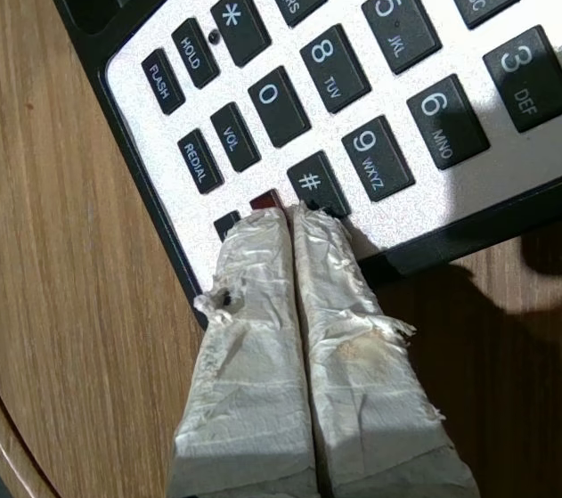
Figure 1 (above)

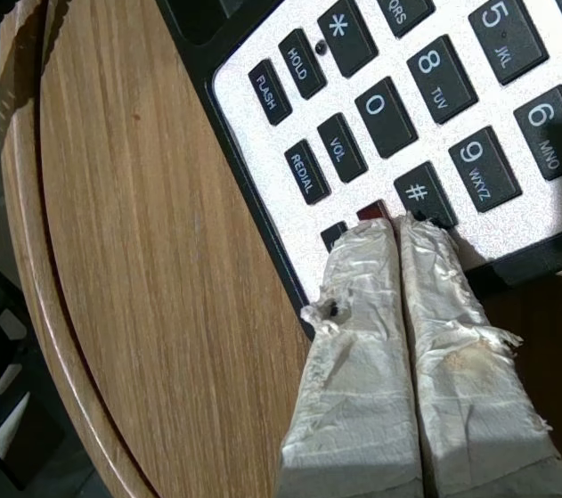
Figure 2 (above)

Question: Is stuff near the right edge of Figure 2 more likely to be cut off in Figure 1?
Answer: no

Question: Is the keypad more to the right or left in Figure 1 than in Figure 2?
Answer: left

